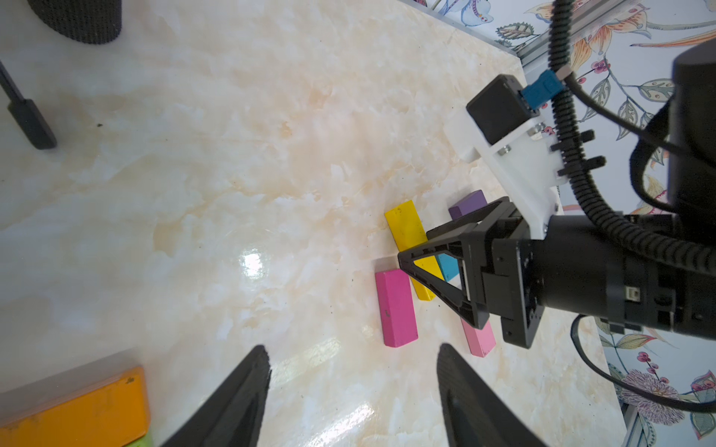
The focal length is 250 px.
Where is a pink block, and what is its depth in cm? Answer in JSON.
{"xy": [399, 322], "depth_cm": 21.9}
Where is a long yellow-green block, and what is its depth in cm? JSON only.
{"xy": [404, 221], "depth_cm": 24.5}
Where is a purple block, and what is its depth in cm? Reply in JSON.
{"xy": [473, 200], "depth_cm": 31.4}
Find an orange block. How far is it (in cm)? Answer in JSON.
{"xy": [103, 418], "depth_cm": 11.8}
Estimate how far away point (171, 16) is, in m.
0.18
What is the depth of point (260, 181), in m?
0.19
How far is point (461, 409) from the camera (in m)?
0.08
